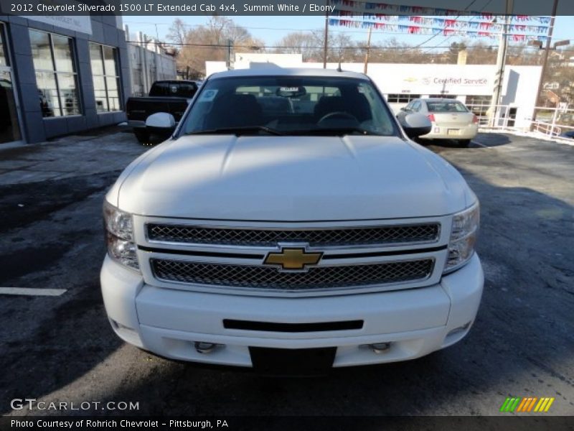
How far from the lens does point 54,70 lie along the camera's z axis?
45.2 feet

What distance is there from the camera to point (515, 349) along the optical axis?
2.72 meters

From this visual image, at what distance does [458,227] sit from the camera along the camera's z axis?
6.65 ft

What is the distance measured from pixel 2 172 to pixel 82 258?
230 inches

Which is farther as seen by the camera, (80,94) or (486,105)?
(486,105)

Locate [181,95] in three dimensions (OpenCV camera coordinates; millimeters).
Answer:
(-3779, -4320, 14797)

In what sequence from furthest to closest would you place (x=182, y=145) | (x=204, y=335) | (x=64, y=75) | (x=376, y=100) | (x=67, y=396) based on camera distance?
(x=64, y=75) > (x=376, y=100) > (x=182, y=145) > (x=67, y=396) > (x=204, y=335)

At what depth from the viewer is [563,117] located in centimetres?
4347

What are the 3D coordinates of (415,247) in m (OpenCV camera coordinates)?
(0.60, 0.15, 1.94)

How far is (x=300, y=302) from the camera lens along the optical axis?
1896 mm

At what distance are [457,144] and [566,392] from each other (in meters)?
12.0

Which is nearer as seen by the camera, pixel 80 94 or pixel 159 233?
pixel 159 233

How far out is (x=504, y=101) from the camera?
130 ft

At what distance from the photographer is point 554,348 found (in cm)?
275

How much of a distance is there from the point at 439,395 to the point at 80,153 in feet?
36.3

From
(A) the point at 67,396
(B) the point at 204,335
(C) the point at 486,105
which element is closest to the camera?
(B) the point at 204,335

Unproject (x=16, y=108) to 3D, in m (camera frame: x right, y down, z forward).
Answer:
(-7.79, -3.06, 11.84)

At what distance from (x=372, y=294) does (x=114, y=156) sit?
32.7 feet

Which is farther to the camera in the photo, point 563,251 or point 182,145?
point 563,251

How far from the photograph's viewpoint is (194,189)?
6.40 ft

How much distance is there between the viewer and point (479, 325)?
2.98 metres

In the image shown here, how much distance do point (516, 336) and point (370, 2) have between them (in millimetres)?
28753

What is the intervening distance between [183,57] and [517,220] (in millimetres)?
73954
